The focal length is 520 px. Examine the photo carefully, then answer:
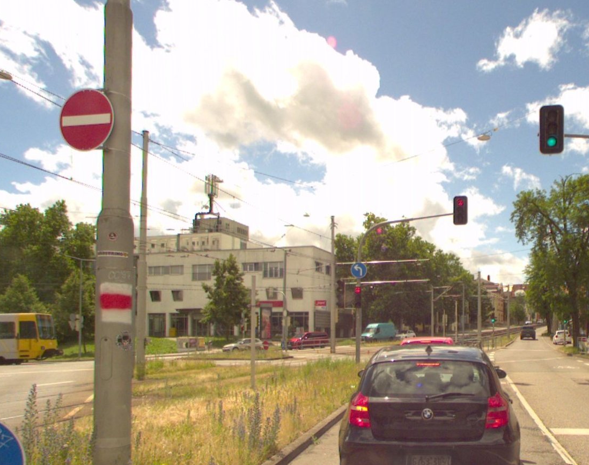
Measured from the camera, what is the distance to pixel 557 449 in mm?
5853

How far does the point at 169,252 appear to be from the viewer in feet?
265

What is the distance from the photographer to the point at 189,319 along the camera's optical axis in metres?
77.4

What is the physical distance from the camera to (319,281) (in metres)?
71.5

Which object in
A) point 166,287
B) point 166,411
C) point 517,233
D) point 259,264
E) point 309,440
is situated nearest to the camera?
point 309,440

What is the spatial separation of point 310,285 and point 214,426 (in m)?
62.5

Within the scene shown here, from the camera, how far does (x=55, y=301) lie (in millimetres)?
73591

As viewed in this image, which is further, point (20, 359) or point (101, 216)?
point (20, 359)

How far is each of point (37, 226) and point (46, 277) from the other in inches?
307

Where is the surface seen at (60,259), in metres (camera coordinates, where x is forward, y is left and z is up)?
(76.35, 29.41, -4.23)

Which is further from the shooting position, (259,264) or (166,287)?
(166,287)

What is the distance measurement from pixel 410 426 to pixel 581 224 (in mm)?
33530

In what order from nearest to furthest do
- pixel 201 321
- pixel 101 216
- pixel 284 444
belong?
pixel 101 216 → pixel 284 444 → pixel 201 321

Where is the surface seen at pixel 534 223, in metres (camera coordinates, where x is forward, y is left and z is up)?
(36.66, -17.83, 0.84)

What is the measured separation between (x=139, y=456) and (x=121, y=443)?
0.36 m

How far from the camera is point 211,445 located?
6.19 metres

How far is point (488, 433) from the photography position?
158 inches

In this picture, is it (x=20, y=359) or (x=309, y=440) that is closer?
(x=309, y=440)

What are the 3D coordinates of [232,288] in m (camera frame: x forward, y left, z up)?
(63.98, 6.88, -6.82)

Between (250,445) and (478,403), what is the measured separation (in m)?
3.03

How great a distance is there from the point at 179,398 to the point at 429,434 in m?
8.70

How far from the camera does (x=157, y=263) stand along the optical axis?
8121 cm

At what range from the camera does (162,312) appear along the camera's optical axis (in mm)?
79671
